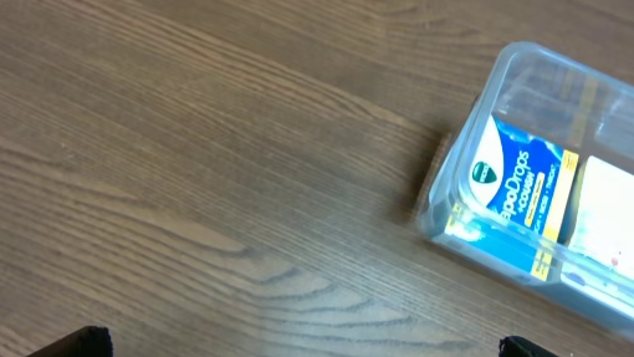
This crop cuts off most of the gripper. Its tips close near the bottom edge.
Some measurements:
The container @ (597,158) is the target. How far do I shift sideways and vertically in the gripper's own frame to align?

Right 24.3 centimeters, down 3.6 centimeters.

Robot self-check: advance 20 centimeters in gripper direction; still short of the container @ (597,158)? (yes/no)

Yes.

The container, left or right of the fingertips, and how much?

Right 24.3 centimeters.

